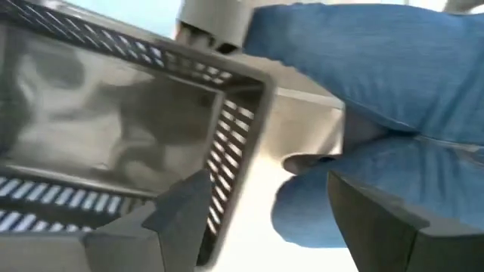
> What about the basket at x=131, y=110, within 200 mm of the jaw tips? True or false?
true
